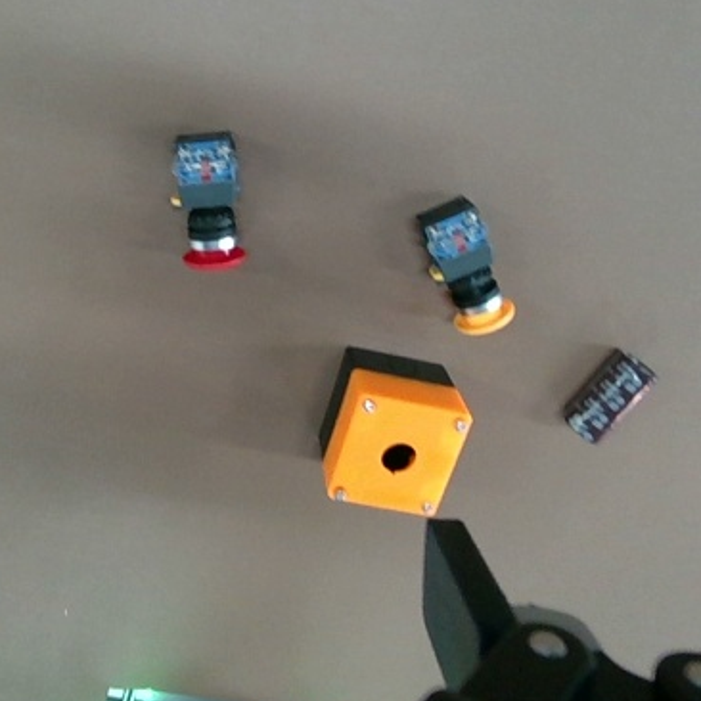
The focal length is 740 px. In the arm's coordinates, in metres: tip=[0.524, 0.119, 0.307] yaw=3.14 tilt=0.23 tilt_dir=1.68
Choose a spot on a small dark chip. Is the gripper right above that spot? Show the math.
Small dark chip: at (606, 397)
Spot straight below the gripper: (225, 203)
Offset right in the picture ≈ 0.251 m
Offset up in the picture ≈ -0.143 m
Picture right, in the arm's axes = (cos(yaw), sin(yaw)) = (cos(3.14), sin(3.14)) = (-1.000, 0.002)
Picture up, in the arm's axes = (-sin(yaw), cos(yaw)) = (-0.002, -1.000)
Move = offset right × picture right + offset up × picture up = 0.251 × (-1.000, 0.002) + (-0.143) × (-0.002, -1.000) = (-0.251, 0.144) m
Goal = tip + move = (0.524, 0.119) + (-0.251, 0.144) = (0.273, 0.263) m
Distance to move = √((-0.251)² + 0.144²) = 0.289 m
Lined up (within 0.02 m)? 0.289 ≥ 0.02, so no
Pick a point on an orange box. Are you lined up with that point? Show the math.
Orange box: at (399, 433)
Spot straight below the gripper: (225, 203)
Offset right in the picture ≈ 0.102 m
Offset up in the picture ≈ -0.140 m
Picture right, in the arm's axes = (cos(yaw), sin(yaw)) = (cos(3.14), sin(3.14)) = (-1.000, 0.002)
Picture up, in the arm's axes = (-sin(yaw), cos(yaw)) = (-0.002, -1.000)
Move = offset right × picture right + offset up × picture up = 0.102 × (-1.000, 0.002) + (-0.140) × (-0.002, -1.000) = (-0.102, 0.140) m
Goal = tip + move = (0.524, 0.119) + (-0.102, 0.140) = (0.422, 0.259) m
Distance to move = √((-0.102)² + 0.140²) = 0.173 m
Lined up (within 0.02 m)? 0.173 ≥ 0.02, so no
